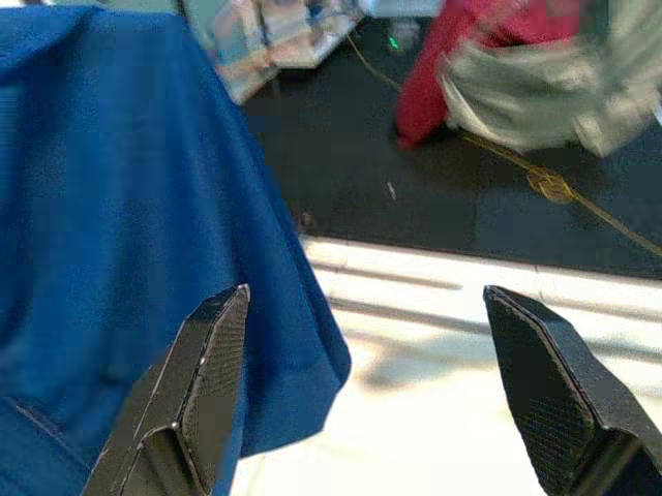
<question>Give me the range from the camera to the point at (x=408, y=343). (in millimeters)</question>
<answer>903 millimeters</answer>
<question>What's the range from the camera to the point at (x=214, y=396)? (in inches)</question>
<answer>3.2 inches</answer>
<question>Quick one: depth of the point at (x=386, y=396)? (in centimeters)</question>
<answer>84.1 centimeters</answer>
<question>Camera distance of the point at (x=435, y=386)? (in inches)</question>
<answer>33.1 inches</answer>
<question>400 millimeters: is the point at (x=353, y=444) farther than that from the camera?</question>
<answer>yes</answer>
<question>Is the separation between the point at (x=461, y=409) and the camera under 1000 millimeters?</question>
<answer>yes</answer>
